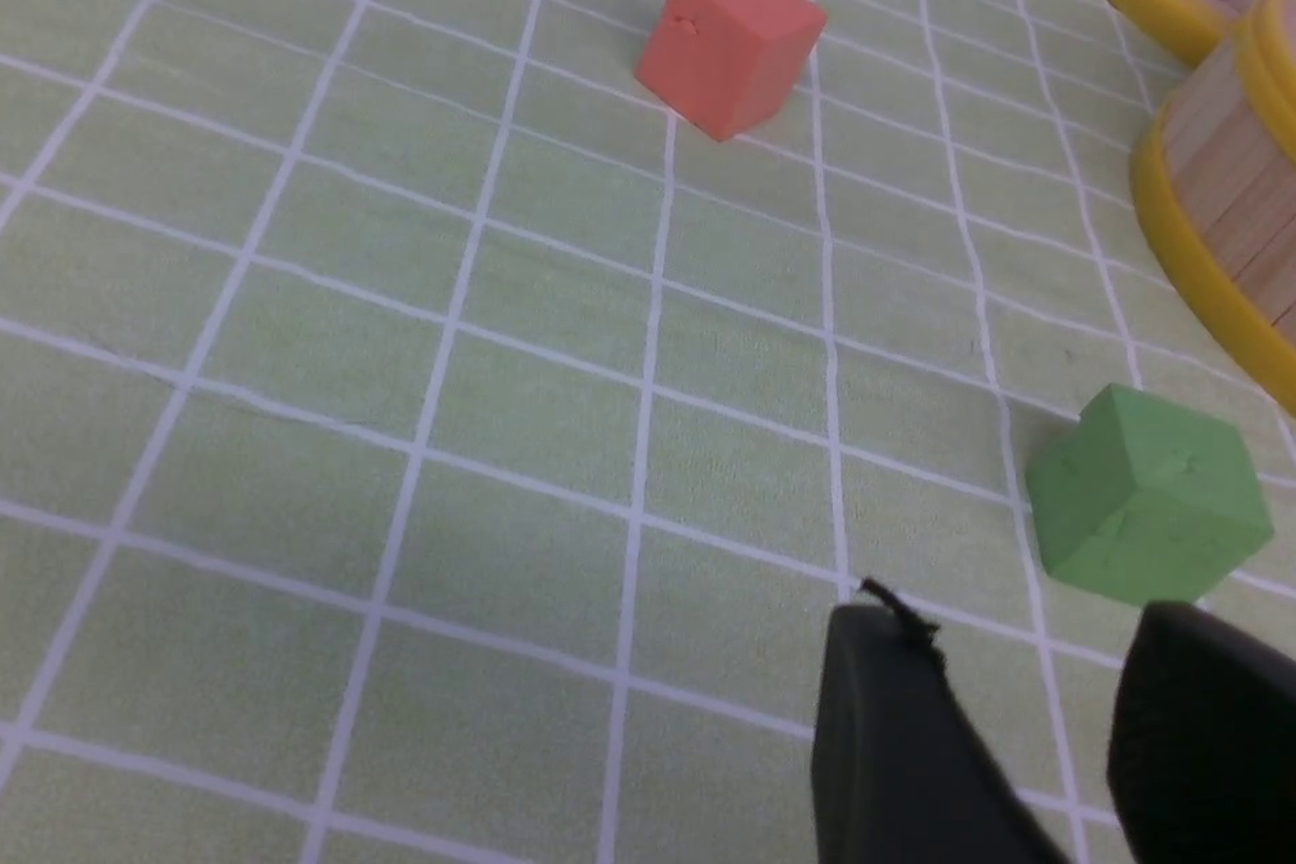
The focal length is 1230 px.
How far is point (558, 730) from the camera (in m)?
0.220
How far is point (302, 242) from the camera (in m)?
0.280
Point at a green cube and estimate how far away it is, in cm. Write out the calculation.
Position in the image: (1149, 494)
Edges: (1116, 599), (1181, 405)
Span in the image = √((1181 - 1116)² + (599 - 405)²) = 205 px
Actual span ≈ 4.8 cm
Distance from the camera = focal length · actual span / span in the image = 1230 · 4.8 / 205 = 28.8 cm
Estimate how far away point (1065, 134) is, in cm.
43.8
